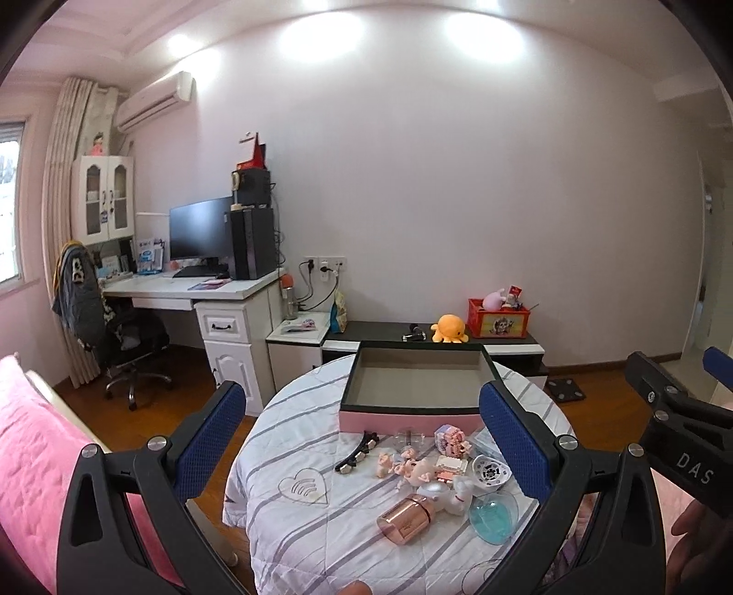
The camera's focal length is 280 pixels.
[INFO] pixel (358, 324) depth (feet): 5.5
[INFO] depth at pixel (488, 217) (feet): 4.8
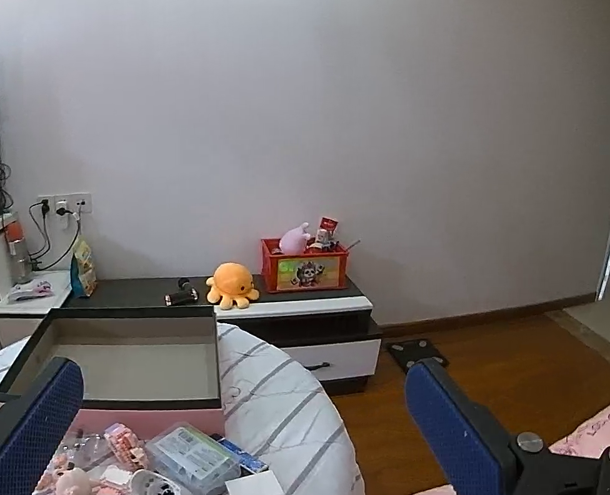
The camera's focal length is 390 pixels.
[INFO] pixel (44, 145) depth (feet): 4.3
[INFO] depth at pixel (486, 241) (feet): 6.7
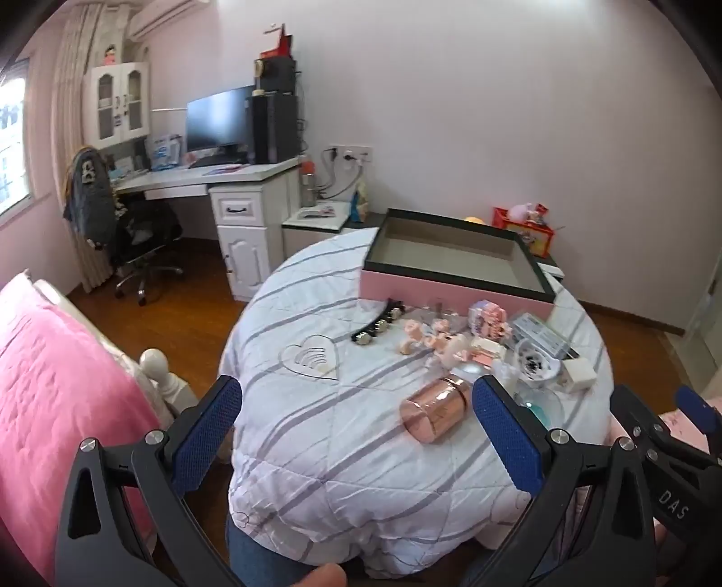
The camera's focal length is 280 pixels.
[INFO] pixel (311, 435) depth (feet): 0.7
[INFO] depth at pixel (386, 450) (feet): 0.7
